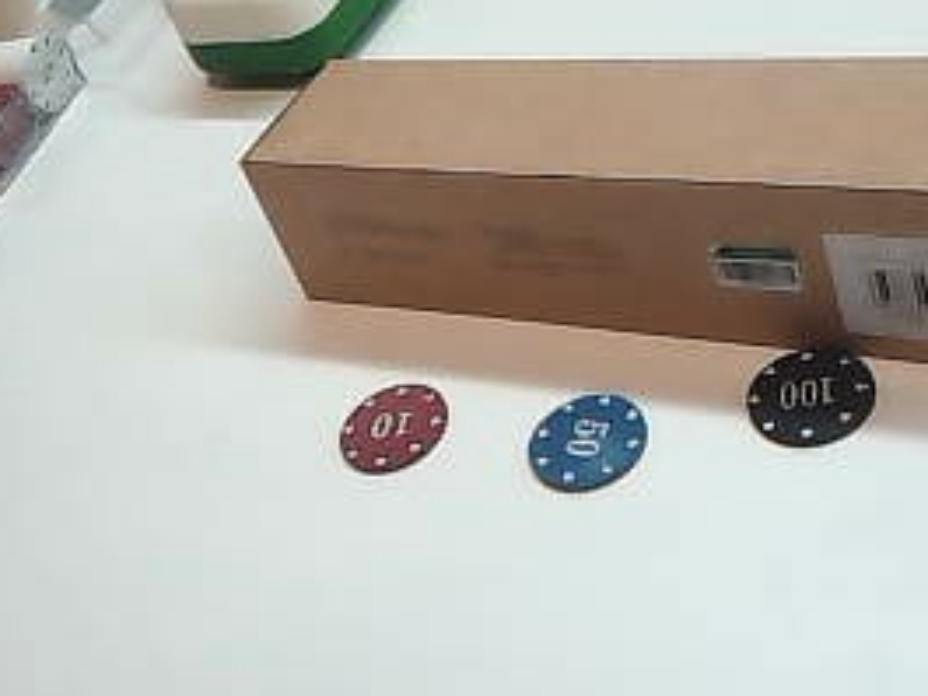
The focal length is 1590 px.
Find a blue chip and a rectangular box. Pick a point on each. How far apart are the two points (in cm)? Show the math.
Blue chip: at (593, 442), depth ≈ 49.7 cm
Rectangular box: at (709, 204), depth ≈ 48.0 cm
Difference in the image plane ≈ 8.2 cm
Depth difference = 49.7 - 48.0 = 1.7 cm
Total distance = sqrt(difference in the image plane^2 + depth difference^2) = sqrt(8.2^2 + 1.7^2) = 8.4 cm
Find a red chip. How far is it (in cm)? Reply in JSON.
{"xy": [397, 428], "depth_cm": 53.6}
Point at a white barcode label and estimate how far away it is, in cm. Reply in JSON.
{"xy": [926, 292], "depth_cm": 46.0}
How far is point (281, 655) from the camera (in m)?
0.476
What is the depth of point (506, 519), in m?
0.487
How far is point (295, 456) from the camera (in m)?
0.544
